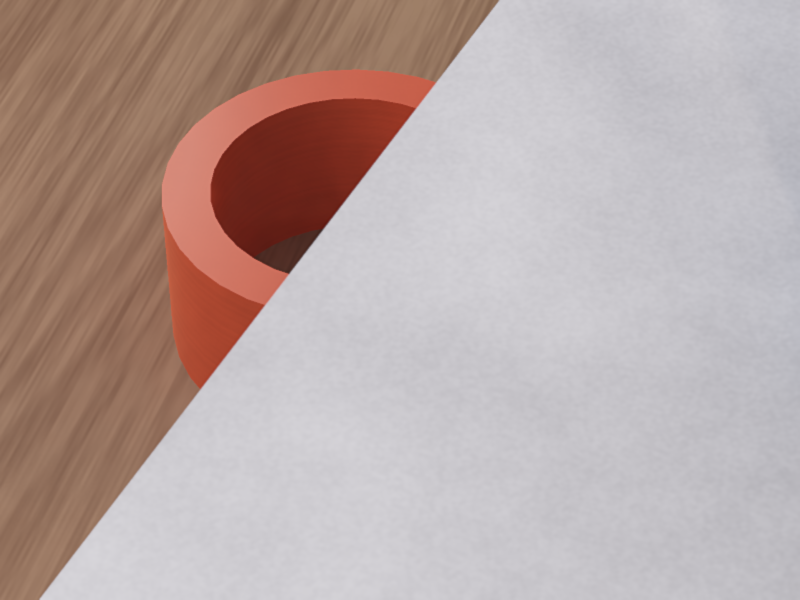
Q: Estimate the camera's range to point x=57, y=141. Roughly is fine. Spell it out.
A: Seventy-three centimetres.
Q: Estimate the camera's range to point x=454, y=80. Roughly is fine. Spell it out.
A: Thirty-two centimetres.
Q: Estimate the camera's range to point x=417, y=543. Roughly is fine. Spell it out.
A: Twenty-six centimetres.
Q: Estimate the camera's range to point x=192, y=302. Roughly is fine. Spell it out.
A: Sixty-three centimetres.
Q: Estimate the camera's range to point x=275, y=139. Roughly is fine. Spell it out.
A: Sixty-seven centimetres.
